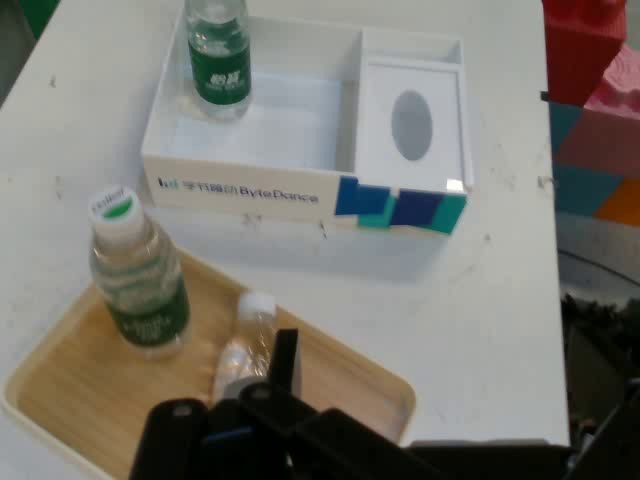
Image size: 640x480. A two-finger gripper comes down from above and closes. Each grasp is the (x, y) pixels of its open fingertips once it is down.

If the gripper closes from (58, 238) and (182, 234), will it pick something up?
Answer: Yes

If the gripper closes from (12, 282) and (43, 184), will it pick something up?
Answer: No

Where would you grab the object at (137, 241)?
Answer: [[79, 260], [172, 226]]

